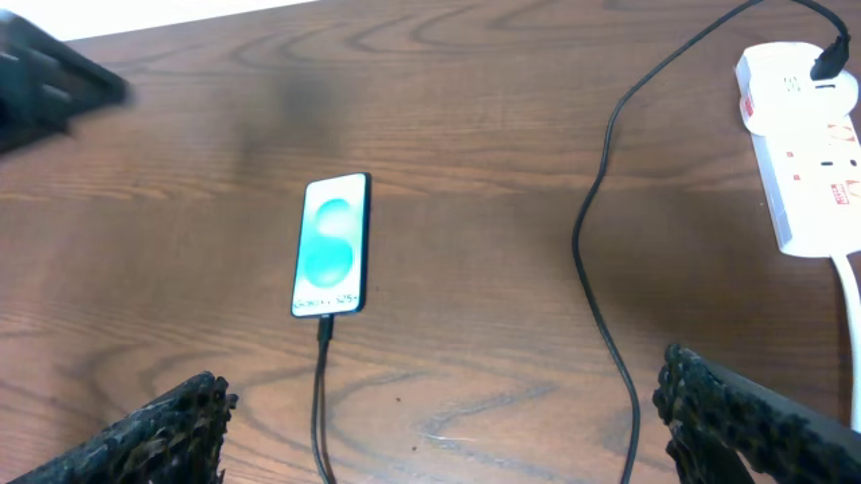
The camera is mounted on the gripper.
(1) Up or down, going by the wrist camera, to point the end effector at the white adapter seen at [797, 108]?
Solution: Camera frame says up.
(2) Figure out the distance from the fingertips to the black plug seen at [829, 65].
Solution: That's about 42.1 cm.
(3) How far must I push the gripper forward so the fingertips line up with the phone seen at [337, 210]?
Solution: 36.5 cm more.
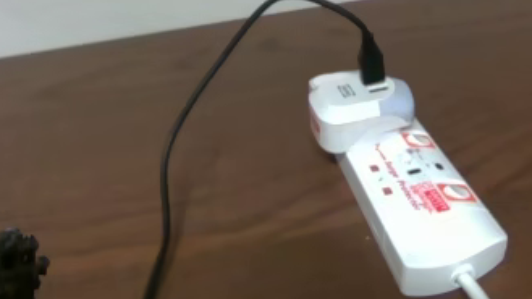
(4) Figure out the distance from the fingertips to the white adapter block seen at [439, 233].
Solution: That's about 21.2 cm.
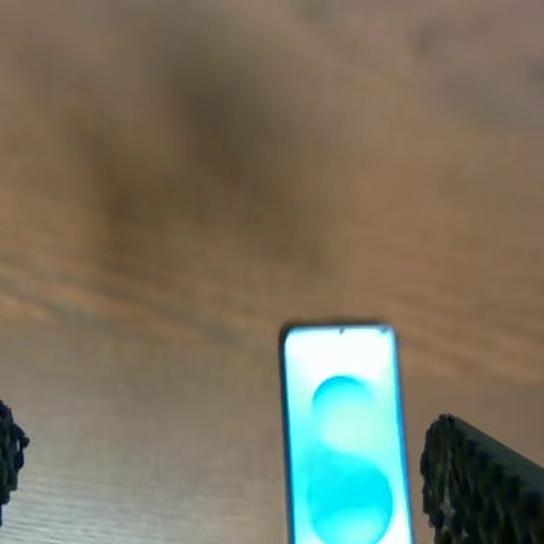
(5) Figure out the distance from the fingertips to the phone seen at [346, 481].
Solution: That's about 22.4 cm.
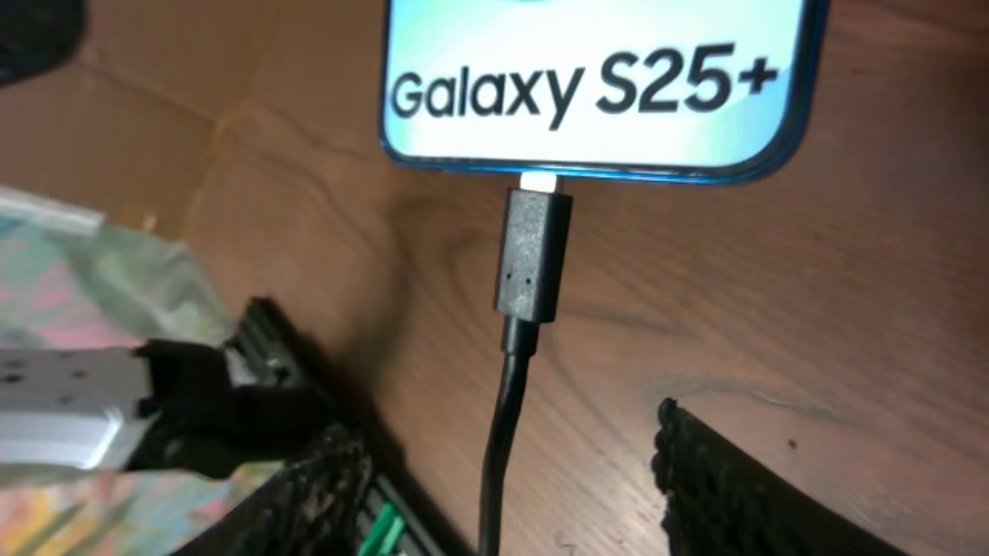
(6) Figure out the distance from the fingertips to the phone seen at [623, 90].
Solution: That's about 6.9 cm.
